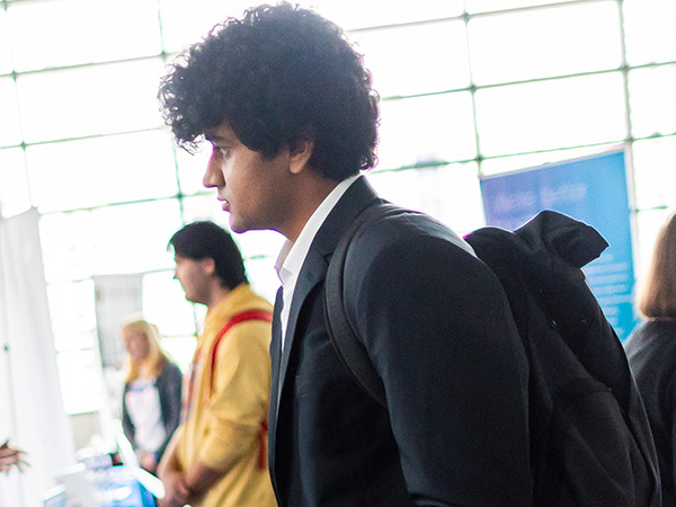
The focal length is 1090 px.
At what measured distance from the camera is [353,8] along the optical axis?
7944mm

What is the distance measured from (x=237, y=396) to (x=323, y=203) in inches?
57.8

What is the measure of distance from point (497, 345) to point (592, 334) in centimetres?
21

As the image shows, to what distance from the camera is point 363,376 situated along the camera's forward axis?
1106 millimetres

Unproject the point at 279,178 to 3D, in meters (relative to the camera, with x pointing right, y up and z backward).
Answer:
(-0.07, 0.09, -1.29)

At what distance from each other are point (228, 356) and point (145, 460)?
126 centimetres

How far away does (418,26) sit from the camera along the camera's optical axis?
8044 millimetres

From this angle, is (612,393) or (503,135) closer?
(612,393)

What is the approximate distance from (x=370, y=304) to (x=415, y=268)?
0.19ft

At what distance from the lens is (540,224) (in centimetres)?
125

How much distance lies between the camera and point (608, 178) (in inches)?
147

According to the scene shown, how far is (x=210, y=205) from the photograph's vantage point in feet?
25.7

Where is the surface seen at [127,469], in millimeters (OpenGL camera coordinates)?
(-912, -941, -4658)

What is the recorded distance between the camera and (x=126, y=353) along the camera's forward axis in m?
4.55

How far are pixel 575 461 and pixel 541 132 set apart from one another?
7.13m

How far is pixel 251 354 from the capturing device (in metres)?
2.69

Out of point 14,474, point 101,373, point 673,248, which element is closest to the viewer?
point 673,248

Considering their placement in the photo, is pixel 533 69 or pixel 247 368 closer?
pixel 247 368

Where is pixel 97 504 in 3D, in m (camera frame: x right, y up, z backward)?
(-1.00, -1.05, -4.44)

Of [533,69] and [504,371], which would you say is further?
[533,69]

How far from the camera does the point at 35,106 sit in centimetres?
768

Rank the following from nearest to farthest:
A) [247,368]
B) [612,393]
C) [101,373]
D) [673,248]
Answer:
[612,393]
[673,248]
[247,368]
[101,373]

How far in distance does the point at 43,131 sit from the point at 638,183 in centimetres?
430
